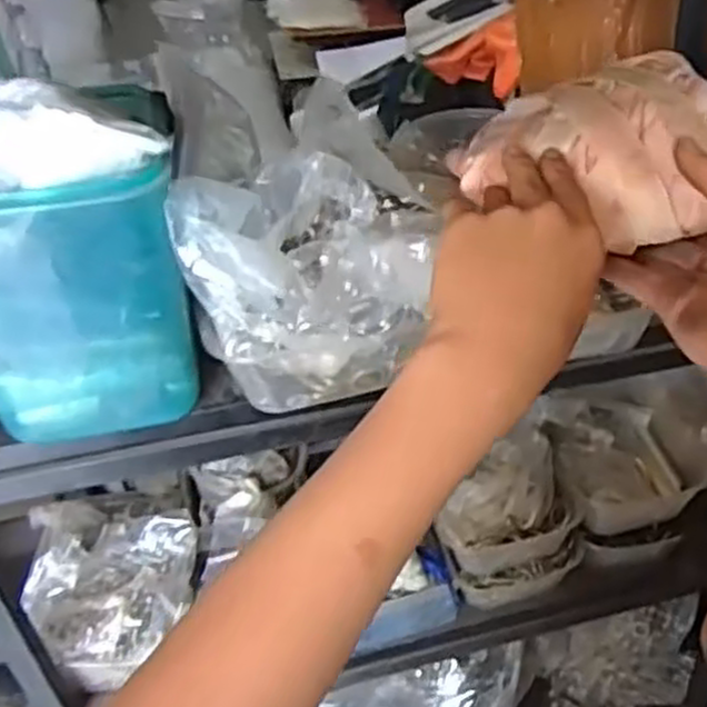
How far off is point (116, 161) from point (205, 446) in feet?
0.632

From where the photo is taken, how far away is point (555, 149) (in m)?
0.446

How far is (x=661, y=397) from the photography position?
2.277ft

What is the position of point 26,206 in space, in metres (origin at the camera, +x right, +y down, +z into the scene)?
(-0.140, -0.064, 0.390)

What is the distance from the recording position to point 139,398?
48.0cm

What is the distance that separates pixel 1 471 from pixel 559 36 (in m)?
0.792

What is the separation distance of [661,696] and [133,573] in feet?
1.823

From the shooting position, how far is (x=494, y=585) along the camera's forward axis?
644 millimetres

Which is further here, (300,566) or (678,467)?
(678,467)

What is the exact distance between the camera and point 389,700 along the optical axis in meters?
0.776

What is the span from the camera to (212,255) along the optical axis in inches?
16.34

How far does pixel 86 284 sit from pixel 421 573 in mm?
364

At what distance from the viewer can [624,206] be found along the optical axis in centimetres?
42.7

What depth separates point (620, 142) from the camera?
0.429 meters

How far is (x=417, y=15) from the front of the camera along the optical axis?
225.8 centimetres

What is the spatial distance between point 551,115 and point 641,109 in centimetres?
5.3

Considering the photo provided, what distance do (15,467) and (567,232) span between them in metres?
0.337

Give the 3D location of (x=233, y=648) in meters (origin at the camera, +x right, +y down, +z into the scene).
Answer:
(-0.043, 0.110, 0.318)

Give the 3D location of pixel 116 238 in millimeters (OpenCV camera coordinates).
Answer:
(-107, -53, 409)
